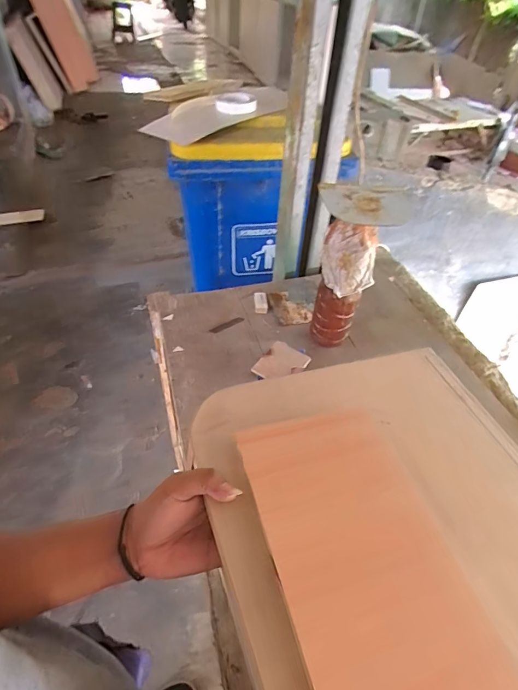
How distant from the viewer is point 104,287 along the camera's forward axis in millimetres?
2390

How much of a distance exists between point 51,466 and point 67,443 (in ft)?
0.33

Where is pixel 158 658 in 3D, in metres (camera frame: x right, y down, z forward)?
(-0.276, 0.863, 1.096)

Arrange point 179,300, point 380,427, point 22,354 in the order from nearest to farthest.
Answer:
point 380,427 → point 179,300 → point 22,354

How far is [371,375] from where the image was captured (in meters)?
0.48

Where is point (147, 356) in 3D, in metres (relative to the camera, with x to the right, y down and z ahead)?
(-0.522, 0.053, 1.866)

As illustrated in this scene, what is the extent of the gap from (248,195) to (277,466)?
1.09 meters

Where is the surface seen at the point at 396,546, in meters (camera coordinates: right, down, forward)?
(0.114, 0.167, 0.330)

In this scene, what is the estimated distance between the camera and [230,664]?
46.7 cm

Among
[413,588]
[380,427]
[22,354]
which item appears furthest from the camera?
[22,354]

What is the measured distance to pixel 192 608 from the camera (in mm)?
1181

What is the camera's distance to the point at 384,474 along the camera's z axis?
385 millimetres

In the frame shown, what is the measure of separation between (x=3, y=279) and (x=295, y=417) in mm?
2547

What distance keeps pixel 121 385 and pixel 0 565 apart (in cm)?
152.0

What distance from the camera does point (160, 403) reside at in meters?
1.69

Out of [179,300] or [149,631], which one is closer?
[179,300]

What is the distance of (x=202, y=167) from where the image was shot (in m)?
1.17

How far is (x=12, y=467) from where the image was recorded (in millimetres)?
1513

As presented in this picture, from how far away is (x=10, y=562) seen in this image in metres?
0.32

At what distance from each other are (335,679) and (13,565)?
260mm

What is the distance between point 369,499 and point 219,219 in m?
1.17

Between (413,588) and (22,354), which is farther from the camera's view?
(22,354)
